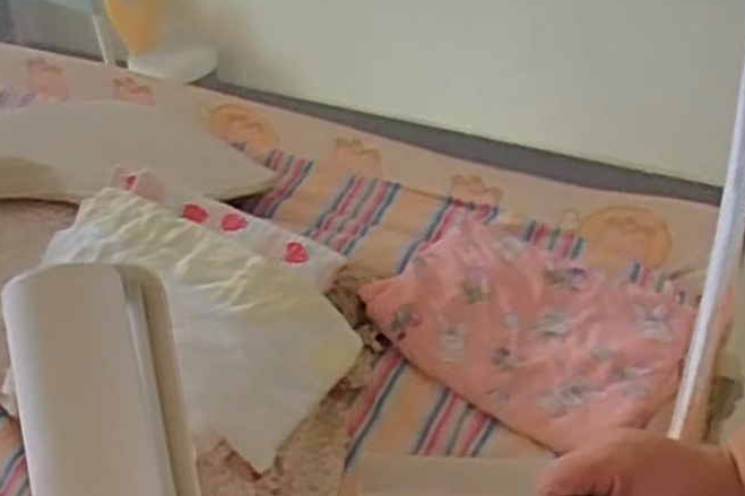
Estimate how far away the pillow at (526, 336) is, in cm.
114.4
